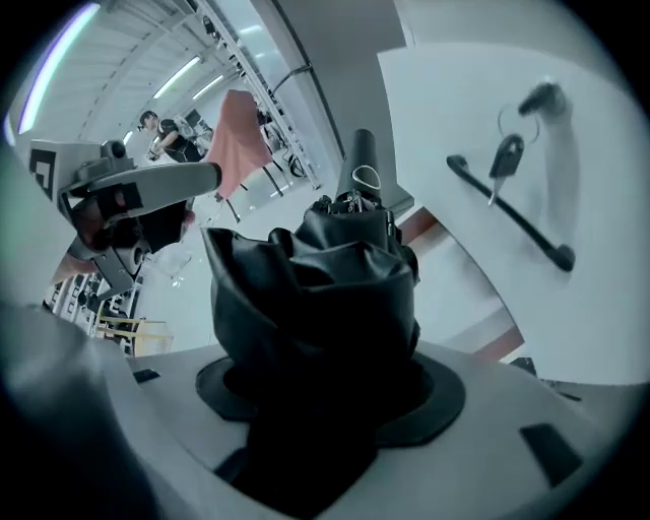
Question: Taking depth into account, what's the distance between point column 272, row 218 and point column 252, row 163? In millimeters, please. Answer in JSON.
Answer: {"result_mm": 468}

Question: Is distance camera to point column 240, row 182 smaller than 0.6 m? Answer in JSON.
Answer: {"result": false}

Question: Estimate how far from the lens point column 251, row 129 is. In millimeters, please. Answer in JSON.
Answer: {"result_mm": 840}

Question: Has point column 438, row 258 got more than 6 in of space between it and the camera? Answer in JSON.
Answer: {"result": true}

